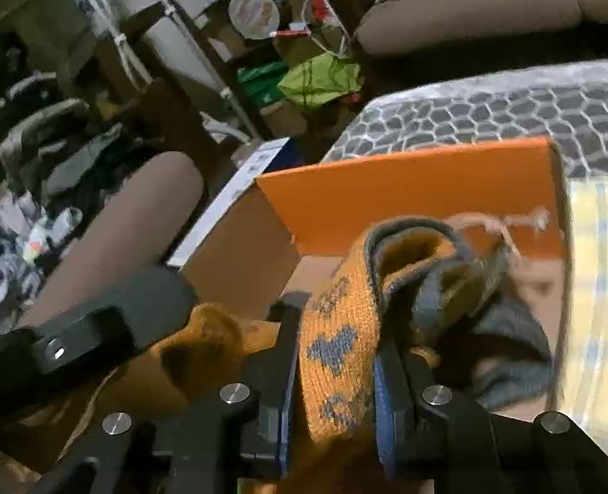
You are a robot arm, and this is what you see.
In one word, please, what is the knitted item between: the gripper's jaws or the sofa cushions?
Jaws
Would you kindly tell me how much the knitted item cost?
I can't tell from the photo how much the knitted item cost.
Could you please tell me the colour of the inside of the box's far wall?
The inside of the box's far wall is orange.
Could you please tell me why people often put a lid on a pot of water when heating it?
A lid keeps the heat in, so the water boils sooner.
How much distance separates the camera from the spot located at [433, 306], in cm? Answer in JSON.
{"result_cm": 12.5}
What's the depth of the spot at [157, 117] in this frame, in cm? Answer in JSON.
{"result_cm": 79.8}
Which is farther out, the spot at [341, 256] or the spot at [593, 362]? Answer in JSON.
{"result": "spot at [341, 256]"}
